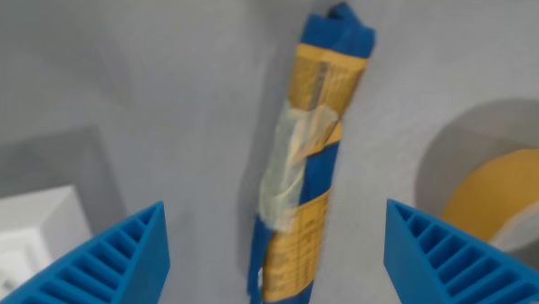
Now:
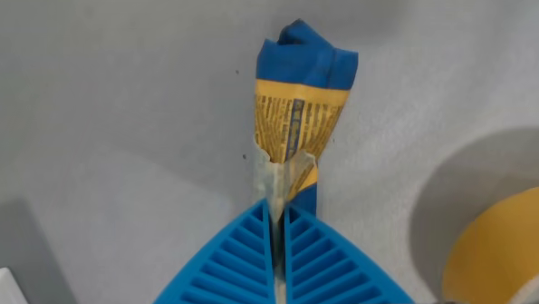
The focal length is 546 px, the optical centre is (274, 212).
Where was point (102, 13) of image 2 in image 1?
out of view
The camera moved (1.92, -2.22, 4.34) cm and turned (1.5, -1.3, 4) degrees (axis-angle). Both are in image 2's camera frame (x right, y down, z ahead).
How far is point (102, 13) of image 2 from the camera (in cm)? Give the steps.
In image 1: out of view, so can't triangulate
Estimated depth ~ 19.6 cm
